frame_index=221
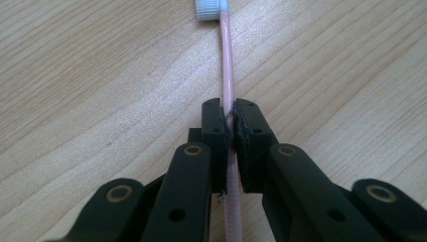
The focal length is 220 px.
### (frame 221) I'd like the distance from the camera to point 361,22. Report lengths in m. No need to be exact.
0.12

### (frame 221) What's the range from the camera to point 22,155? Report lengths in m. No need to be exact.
0.11

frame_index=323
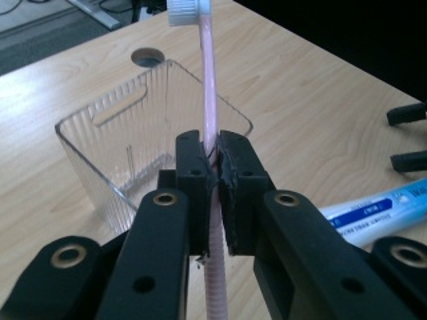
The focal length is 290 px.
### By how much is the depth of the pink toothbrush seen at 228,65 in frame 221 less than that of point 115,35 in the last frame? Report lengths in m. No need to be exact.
0.32

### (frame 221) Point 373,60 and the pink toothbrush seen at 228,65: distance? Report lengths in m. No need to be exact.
0.08

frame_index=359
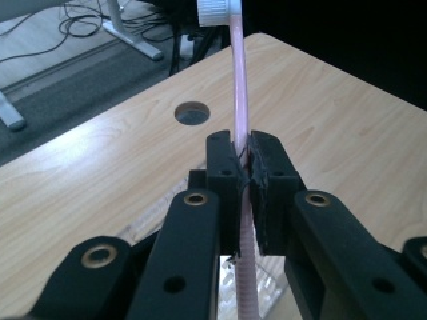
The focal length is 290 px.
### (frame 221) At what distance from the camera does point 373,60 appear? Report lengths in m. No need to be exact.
0.12

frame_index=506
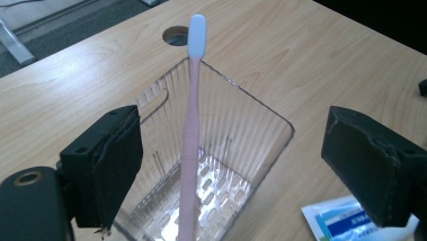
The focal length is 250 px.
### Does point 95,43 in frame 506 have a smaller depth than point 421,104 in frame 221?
No.

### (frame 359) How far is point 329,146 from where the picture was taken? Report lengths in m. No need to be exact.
0.37

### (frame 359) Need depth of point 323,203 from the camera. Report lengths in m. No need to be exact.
0.07

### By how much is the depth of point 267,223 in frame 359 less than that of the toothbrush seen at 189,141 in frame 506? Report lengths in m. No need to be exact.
0.09

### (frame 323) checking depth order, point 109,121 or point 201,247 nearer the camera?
point 201,247

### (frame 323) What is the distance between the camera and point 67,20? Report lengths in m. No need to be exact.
1.46

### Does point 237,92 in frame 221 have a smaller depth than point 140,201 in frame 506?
Yes.

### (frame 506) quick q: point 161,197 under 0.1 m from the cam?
No.

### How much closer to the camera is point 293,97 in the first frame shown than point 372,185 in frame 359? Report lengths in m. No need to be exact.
0.21

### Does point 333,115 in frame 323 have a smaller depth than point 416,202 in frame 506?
No.

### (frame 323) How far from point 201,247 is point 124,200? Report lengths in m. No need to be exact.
0.09

